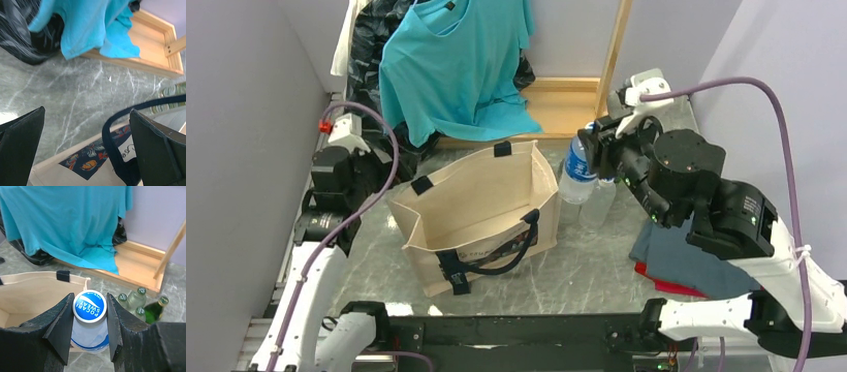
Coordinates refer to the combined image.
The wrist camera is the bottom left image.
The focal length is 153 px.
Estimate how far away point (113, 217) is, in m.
0.63
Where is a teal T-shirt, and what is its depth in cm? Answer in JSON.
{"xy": [65, 224], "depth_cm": 58.0}
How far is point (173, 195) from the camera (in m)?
0.54
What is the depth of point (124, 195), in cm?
55.6
